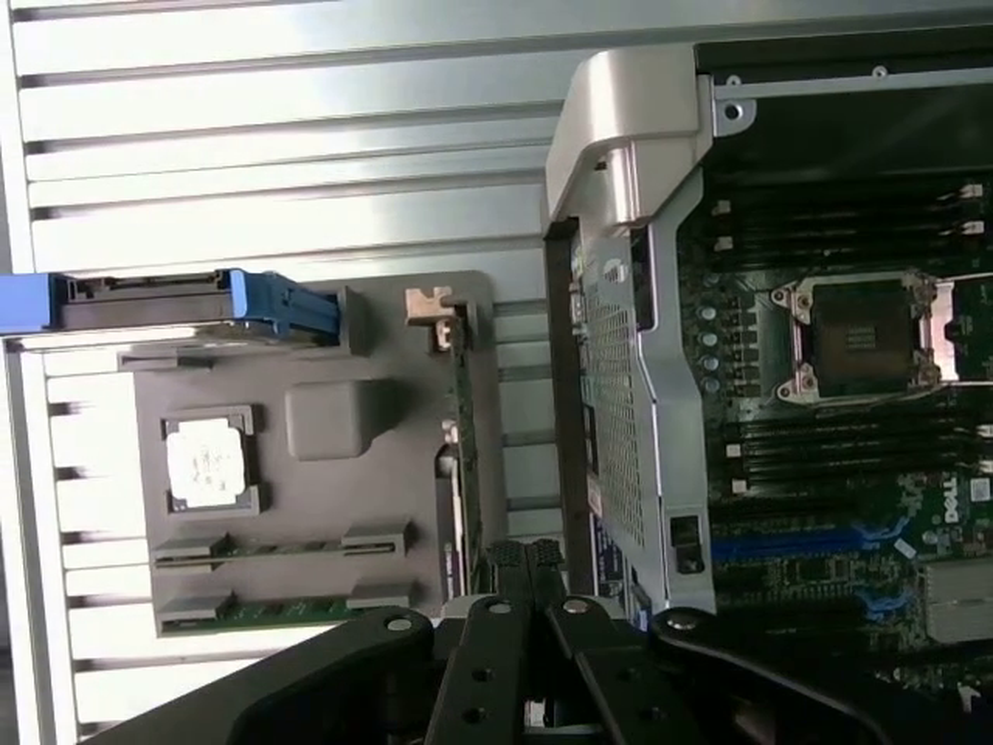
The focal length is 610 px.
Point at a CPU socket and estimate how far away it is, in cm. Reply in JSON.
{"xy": [860, 329], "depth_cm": 35.4}
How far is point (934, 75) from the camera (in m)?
0.207
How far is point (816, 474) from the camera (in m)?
0.356
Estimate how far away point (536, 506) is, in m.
0.376
